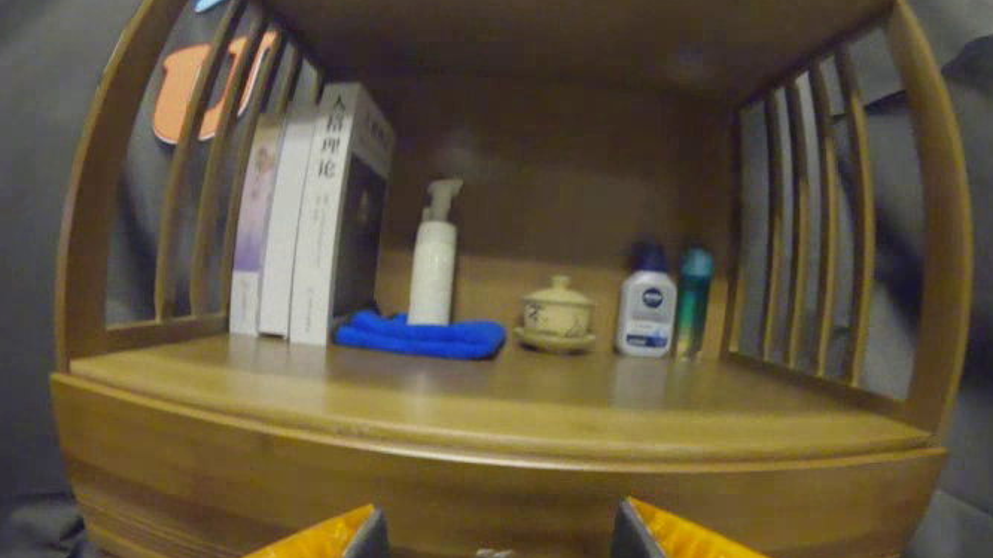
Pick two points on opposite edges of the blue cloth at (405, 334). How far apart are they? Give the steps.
True size: about 14.7 cm
Endpoints: (337, 329), (502, 342)
Apparent size = sqrt((502 - 337)^2 + (342 - 329)^2) = 166 px
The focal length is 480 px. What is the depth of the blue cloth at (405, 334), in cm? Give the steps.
Depth = focal length * true size / apparent size = 480 * 14.7 / 166 = 42.5 cm
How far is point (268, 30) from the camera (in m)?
0.353
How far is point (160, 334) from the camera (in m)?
0.299
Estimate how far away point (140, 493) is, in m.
0.197
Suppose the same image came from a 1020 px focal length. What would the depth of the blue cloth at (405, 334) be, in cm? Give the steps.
Depth = focal length * true size / apparent size = 1020 * 14.7 / 166 = 90.3 cm
